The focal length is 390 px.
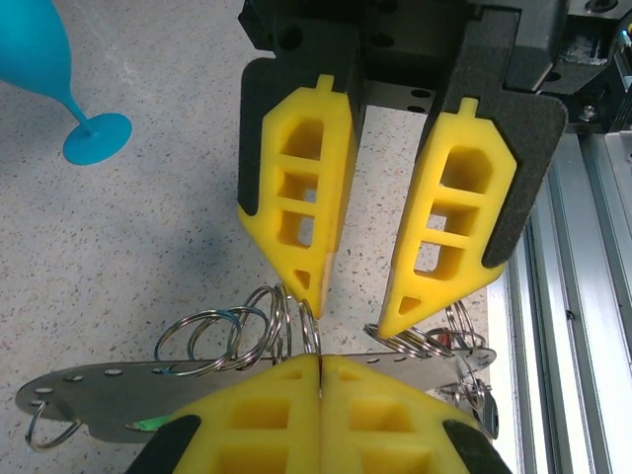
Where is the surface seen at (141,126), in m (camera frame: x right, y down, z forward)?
(-0.185, -0.116, 0.405)

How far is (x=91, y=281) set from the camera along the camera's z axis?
1.013 ft

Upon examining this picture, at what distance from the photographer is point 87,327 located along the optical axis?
0.287 m

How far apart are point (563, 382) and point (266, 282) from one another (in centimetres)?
19.9

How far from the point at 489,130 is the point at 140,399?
0.373 feet

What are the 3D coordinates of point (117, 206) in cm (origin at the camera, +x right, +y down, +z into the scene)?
(-18.2, -2.7, 34.9)

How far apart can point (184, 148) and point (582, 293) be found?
353 mm

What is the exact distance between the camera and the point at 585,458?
0.662ft

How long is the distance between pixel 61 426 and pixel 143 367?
0.718ft

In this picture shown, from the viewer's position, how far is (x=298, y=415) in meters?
0.065

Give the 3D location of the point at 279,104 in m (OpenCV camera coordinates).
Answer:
(-0.009, -0.032, 0.092)

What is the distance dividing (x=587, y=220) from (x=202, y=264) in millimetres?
288

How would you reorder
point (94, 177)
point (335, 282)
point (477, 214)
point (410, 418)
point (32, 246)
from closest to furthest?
point (410, 418)
point (477, 214)
point (335, 282)
point (32, 246)
point (94, 177)

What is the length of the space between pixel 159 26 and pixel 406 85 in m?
0.521

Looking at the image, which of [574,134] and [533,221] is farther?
[574,134]

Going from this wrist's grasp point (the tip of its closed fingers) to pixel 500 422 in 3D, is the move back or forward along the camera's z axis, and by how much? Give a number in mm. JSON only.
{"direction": "forward", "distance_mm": 123}

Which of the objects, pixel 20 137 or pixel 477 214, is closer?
pixel 477 214

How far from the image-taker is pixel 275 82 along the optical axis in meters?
0.092

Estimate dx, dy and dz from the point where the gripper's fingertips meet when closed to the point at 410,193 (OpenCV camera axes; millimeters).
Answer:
(24, -46, 9)

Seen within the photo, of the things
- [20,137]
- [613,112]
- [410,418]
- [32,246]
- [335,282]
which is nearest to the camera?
[410,418]

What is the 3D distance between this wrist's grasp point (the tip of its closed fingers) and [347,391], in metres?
0.022

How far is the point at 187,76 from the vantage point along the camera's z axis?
44.3 cm

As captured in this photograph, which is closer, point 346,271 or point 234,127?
point 346,271

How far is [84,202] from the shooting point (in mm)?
358

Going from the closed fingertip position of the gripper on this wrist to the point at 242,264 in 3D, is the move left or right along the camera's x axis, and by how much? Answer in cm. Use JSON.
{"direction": "left", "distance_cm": 5.8}

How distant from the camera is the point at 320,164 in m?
0.094

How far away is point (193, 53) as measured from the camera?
1.533ft
